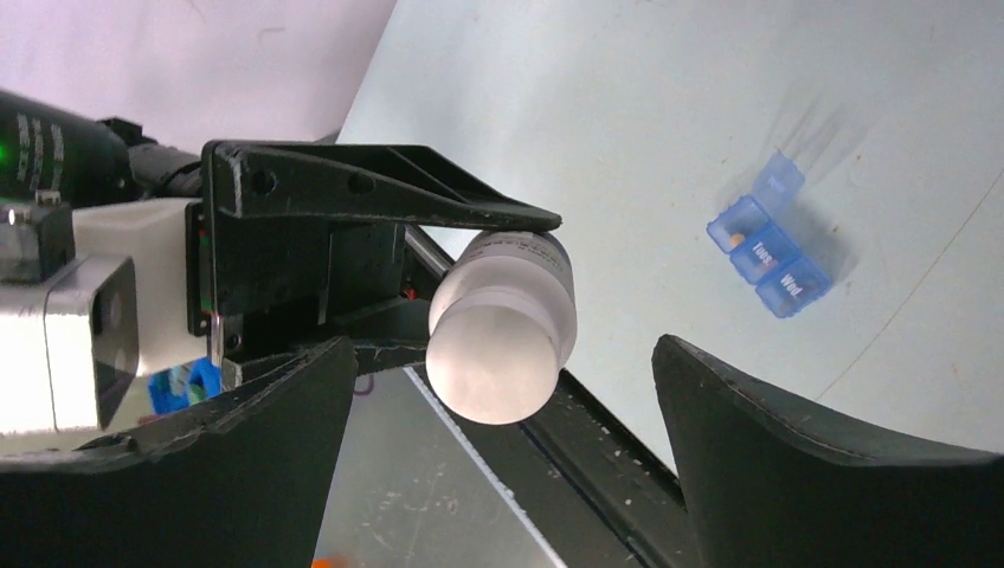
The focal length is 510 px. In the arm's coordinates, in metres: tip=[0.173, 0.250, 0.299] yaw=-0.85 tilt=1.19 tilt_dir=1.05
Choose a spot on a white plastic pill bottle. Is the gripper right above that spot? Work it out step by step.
White plastic pill bottle: at (503, 324)
Spot straight below the gripper: (504, 344)
Gap right in the picture ≈ 0.004 m
Gap up in the picture ≈ 0.005 m
Picture right, in the arm's axes = (cos(yaw), sin(yaw)) = (cos(-0.85), sin(-0.85)) = (0.660, -0.751)
Picture up, in the arm's axes = (-sin(yaw), cos(yaw)) = (0.751, 0.660)
Move = gap right × picture right + gap up × picture up = 0.004 × (0.660, -0.751) + 0.005 × (0.751, 0.660) = (0.006, 0.000) m
New position = tip + move = (0.173, 0.250) + (0.006, 0.000) = (0.179, 0.250) m
Length of the move = √(0.006² + 0.000²) = 0.006 m
Lined up (within 0.02 m)? 0.006 < 0.02, so yes
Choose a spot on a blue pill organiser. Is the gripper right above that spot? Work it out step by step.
Blue pill organiser: at (772, 263)
Spot straight below the gripper: (504, 344)
Gap right in the picture ≈ 0.022 m
Gap up in the picture ≈ 0.067 m
Picture right, in the arm's axes = (cos(yaw), sin(yaw)) = (cos(-0.85), sin(-0.85)) = (0.660, -0.751)
Picture up, in the arm's axes = (-sin(yaw), cos(yaw)) = (0.751, 0.660)
Move = gap right × picture right + gap up × picture up = 0.022 × (0.660, -0.751) + 0.067 × (0.751, 0.660) = (0.065, 0.028) m
New position = tip + move = (0.173, 0.250) + (0.065, 0.028) = (0.238, 0.278) m
Length of the move = √(0.065² + 0.028²) = 0.071 m
Lined up (within 0.02 m)? 0.071 ≥ 0.02, so no
